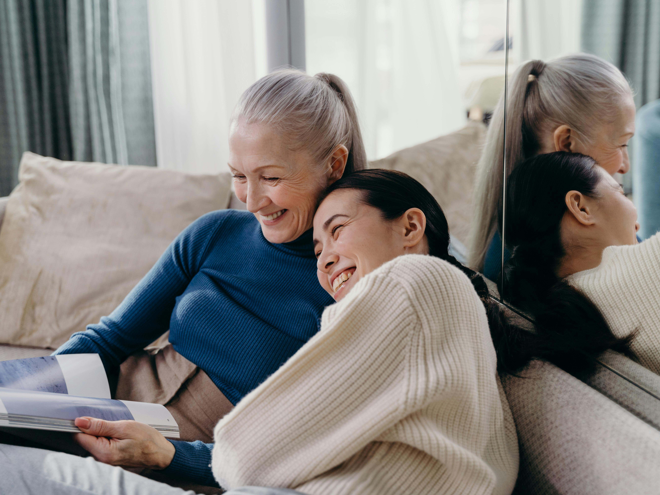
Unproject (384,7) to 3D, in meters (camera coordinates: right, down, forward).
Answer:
(0.22, -0.99, 2.31)

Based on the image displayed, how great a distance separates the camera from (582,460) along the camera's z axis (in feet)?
2.41

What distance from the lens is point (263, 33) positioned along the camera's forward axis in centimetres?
221

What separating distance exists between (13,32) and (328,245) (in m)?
2.31

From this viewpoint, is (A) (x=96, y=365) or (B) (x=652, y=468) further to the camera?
(A) (x=96, y=365)

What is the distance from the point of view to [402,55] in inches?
89.3

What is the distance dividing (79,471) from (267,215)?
567 mm

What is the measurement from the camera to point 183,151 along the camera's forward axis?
2.58 metres

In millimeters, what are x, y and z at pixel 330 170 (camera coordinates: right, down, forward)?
(0, -156, 1140)

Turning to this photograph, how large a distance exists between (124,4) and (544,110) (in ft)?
7.24

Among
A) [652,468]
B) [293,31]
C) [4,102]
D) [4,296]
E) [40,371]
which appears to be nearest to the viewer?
[652,468]

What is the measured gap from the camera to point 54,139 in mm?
2792

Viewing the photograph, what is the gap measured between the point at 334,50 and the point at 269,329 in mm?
1592

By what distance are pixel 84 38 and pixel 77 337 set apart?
6.36ft

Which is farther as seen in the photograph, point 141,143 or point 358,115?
point 141,143

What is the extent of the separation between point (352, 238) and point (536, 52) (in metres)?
0.47

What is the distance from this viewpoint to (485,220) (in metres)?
1.15

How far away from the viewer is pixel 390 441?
27.2 inches

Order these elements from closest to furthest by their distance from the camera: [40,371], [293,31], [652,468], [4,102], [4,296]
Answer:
1. [652,468]
2. [40,371]
3. [4,296]
4. [293,31]
5. [4,102]

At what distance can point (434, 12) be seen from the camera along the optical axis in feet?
6.62

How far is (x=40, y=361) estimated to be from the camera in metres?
1.09

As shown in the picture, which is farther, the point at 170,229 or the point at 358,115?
the point at 170,229

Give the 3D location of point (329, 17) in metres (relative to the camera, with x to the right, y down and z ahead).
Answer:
(0.00, -0.95, 2.30)
